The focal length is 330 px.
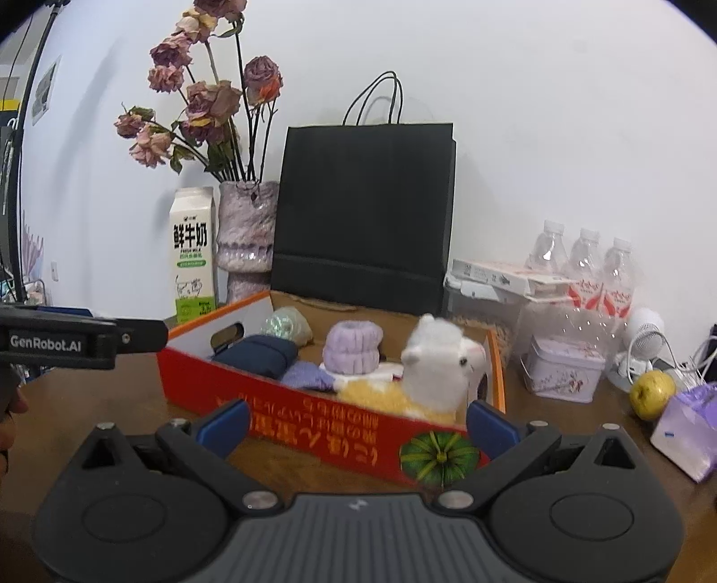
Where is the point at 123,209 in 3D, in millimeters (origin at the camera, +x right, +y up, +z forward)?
(-677, 326, 735)

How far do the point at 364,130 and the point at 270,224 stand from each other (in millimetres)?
202

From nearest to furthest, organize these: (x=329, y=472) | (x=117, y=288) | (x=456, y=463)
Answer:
(x=456, y=463), (x=329, y=472), (x=117, y=288)

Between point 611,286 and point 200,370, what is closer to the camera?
point 200,370

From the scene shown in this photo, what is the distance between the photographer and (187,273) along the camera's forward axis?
49.1 cm

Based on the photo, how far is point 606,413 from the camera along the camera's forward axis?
336 millimetres

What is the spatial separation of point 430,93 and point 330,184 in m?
0.236

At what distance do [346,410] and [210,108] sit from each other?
422 mm

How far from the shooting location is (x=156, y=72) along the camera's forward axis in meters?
0.355

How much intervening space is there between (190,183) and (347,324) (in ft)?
1.758

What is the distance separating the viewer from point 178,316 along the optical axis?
51.0cm

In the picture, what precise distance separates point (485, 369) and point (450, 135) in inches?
10.89

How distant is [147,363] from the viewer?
0.379 metres

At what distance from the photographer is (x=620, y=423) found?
1.025ft

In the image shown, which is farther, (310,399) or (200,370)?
(200,370)

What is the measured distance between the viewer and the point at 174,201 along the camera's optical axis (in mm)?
463

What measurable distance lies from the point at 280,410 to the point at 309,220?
0.296 m

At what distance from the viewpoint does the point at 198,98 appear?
0.332m

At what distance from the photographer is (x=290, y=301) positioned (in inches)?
18.89

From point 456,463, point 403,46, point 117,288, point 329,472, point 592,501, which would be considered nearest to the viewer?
point 592,501

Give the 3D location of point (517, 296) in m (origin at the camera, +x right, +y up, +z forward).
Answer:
(0.192, 0.033, 0.374)

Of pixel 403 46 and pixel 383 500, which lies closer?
pixel 383 500

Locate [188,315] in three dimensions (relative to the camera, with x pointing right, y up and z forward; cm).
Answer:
(-29.1, 1.3, 51.5)
